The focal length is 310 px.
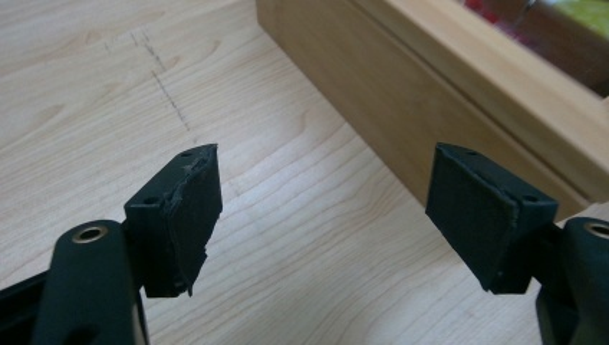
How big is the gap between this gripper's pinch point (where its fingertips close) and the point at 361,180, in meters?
0.076

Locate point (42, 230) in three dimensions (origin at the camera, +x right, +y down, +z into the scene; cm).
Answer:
(-13.9, 3.1, 16.4)

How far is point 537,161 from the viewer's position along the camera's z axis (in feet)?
0.346

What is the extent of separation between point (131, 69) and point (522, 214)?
0.806 ft

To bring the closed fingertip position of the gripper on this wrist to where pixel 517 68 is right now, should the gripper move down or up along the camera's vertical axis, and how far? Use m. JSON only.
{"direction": "up", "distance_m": 0.039}

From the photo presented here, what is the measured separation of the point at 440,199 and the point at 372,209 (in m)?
0.077

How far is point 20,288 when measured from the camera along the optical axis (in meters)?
0.061

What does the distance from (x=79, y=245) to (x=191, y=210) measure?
26 millimetres

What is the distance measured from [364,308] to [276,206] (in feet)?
0.226

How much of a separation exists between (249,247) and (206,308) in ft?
0.113

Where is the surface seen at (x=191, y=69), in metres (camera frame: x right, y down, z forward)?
(-0.081, -0.074, 0.224)

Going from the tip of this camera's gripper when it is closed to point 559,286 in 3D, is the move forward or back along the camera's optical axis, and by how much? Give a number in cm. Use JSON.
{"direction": "back", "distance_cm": 4.5}

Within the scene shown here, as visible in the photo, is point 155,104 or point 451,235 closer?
point 451,235

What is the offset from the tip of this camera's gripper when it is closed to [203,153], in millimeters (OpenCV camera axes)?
(-43, -8, -11)

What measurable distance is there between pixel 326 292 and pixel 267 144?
0.093 metres

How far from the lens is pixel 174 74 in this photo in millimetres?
221

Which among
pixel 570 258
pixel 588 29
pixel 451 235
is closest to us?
pixel 570 258

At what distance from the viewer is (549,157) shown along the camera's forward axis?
0.101 meters

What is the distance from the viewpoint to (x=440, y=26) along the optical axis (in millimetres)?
119

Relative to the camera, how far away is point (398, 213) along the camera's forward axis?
174 millimetres

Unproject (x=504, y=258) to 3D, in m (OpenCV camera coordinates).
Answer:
(0.048, 0.020, 0.074)

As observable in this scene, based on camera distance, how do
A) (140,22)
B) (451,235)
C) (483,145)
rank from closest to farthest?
(451,235) < (483,145) < (140,22)

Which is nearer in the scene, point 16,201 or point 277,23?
point 16,201

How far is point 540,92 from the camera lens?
0.338 feet

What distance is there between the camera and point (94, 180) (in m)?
0.179

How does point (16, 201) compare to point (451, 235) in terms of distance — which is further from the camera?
point (16, 201)

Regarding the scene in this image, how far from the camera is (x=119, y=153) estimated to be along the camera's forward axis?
188mm
